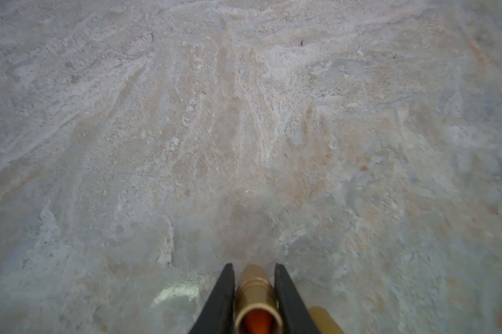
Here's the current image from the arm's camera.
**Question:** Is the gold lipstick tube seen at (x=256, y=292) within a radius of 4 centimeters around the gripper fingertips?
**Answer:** Yes.

